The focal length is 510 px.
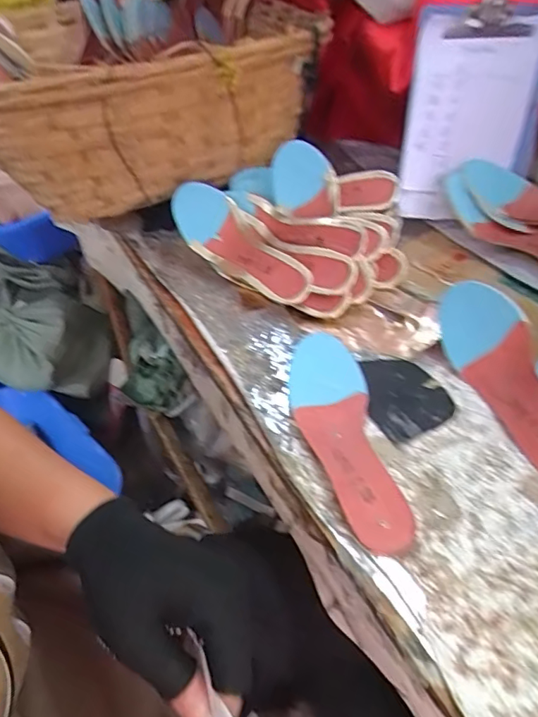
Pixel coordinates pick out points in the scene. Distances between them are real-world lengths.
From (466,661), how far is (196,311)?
1.371 feet

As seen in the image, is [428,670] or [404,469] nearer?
[428,670]

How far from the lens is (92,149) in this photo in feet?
1.936

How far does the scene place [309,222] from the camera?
0.595 m

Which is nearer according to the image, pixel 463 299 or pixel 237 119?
pixel 463 299

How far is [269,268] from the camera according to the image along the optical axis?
1.914ft

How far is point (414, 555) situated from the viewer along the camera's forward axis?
36.8 centimetres

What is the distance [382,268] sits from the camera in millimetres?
599

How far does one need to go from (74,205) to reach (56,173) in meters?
0.049

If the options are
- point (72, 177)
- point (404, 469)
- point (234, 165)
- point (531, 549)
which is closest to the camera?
point (531, 549)

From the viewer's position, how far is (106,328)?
1317 mm

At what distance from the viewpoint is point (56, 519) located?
12.00 inches

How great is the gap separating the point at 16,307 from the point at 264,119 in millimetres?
869

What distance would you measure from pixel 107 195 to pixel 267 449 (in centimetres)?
40.2

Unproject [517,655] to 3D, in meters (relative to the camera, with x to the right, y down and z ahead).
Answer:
(0.157, 0.188, 0.320)

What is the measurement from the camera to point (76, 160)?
59.5 centimetres

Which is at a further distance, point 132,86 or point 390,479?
point 132,86

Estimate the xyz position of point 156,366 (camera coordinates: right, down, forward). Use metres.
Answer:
(-0.267, 0.020, 1.197)

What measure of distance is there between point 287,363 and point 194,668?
0.316 metres

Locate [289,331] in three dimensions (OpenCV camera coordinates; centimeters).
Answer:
(2.1, -2.8, 56.1)

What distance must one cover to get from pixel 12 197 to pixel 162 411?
23.49 inches

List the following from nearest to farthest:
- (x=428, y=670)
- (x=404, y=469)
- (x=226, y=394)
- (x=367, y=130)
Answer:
(x=428, y=670), (x=404, y=469), (x=226, y=394), (x=367, y=130)

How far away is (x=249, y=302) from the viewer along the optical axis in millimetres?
610
